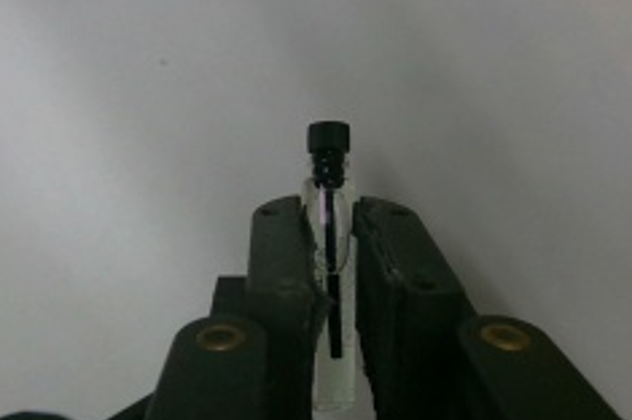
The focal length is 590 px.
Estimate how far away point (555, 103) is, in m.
0.144
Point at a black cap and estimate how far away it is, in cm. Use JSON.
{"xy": [326, 133], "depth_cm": 8.8}
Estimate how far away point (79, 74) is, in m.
0.146
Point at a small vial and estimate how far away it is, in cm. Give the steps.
Position in the image: (326, 189)
Edge pixels: (329, 122), (329, 410)
Size in the image = 410 - 122 = 288 px
Real size: about 4.4 cm
Distance = focal length * real size / size in the image = 590 * 4.4 / 288 = 9.0 cm
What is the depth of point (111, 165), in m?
0.144
